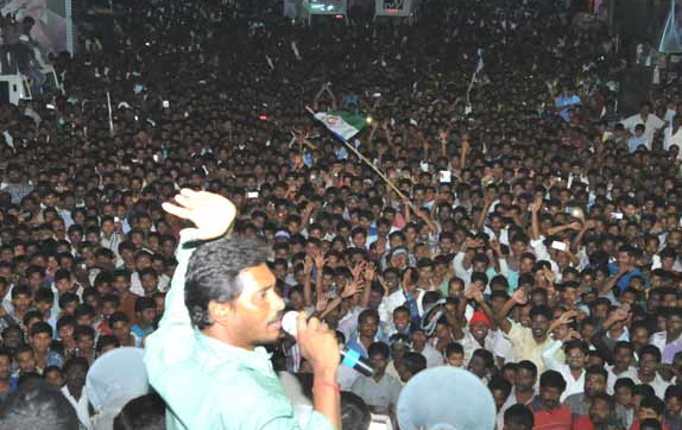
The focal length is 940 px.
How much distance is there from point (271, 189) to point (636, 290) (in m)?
3.55

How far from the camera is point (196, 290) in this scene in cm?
197

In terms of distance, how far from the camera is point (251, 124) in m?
11.1

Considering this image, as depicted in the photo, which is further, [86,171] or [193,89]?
[193,89]

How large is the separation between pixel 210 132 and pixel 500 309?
541 cm

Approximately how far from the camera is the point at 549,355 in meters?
5.58

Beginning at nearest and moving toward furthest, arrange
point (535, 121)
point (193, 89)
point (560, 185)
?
point (560, 185) < point (535, 121) < point (193, 89)

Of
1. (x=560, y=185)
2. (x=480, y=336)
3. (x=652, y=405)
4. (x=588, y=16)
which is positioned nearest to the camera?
(x=652, y=405)

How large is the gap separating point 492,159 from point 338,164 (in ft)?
5.31

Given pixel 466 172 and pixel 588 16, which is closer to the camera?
pixel 466 172

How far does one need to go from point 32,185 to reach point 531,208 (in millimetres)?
4630

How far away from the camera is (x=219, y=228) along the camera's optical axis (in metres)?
2.34

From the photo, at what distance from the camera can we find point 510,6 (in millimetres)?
26051

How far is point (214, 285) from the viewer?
6.43 ft

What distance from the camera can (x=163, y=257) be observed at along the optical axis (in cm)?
689

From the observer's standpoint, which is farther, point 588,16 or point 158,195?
point 588,16

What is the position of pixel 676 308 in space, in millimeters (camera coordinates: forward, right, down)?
(5799, 2062, 574)

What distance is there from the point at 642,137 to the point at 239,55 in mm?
8404

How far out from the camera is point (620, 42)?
746 inches

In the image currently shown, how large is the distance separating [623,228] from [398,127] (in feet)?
13.3

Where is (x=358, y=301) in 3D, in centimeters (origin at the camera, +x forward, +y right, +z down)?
(642, 12, 59)

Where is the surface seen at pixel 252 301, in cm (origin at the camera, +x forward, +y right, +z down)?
(197, -19, 18)

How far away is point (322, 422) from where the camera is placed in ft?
6.19
